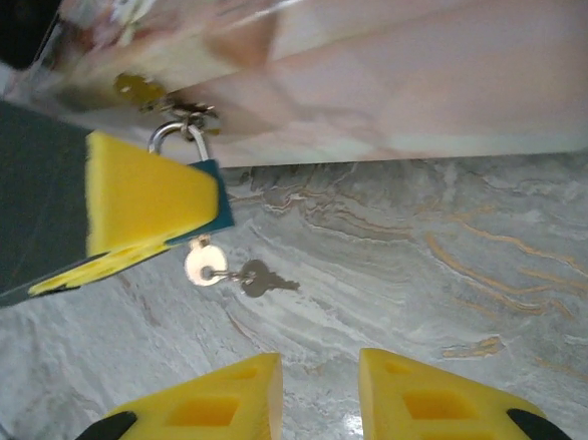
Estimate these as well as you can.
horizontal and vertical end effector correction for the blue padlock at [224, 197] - 33 millimeters left, then 22 millimeters up
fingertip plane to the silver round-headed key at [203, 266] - 47 millimeters
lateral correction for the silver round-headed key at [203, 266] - 40 millimeters left
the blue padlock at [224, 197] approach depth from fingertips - 56 millimeters
